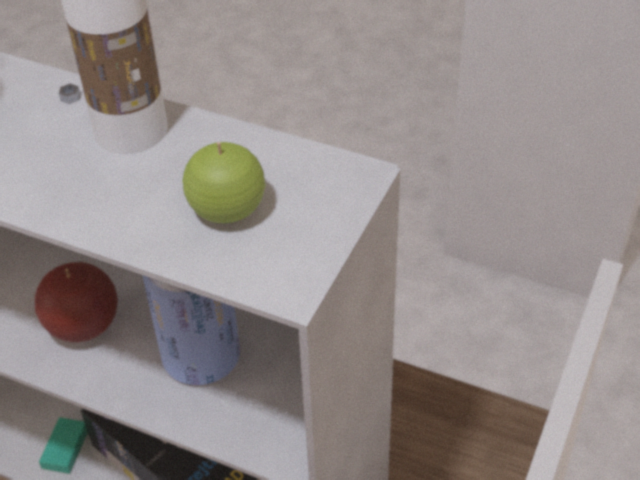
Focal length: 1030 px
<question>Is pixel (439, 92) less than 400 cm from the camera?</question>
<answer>yes</answer>
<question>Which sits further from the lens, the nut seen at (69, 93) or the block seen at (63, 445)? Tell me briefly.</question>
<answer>Farther: the block</answer>
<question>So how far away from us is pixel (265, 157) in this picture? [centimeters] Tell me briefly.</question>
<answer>Looks like 81.9 cm.</answer>
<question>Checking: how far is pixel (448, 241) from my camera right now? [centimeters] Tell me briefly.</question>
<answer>Maybe 252.1 cm.</answer>
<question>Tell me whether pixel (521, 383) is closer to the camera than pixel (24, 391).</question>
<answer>no</answer>
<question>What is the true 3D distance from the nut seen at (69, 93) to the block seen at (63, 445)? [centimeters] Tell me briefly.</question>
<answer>45.9 cm or so.</answer>
